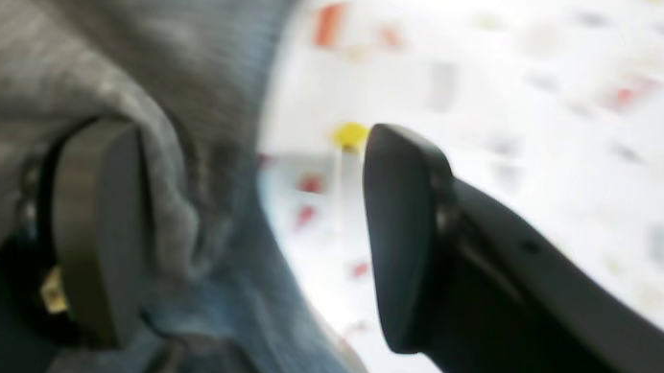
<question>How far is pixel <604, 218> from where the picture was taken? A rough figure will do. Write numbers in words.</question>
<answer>Nineteen centimetres</answer>
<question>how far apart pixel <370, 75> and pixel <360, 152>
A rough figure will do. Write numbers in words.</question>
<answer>Two centimetres</answer>
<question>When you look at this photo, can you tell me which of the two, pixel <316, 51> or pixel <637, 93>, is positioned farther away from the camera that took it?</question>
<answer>Pixel <637, 93></answer>
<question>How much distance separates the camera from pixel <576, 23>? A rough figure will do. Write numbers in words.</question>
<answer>Seventeen centimetres</answer>
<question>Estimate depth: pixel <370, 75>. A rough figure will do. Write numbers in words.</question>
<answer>Sixteen centimetres</answer>
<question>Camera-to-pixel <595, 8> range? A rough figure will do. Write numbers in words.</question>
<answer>Seventeen centimetres</answer>
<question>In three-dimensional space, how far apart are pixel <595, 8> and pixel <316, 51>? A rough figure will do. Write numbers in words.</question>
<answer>Nine centimetres</answer>
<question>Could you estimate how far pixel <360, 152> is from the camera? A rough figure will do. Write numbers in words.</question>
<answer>Sixteen centimetres</answer>
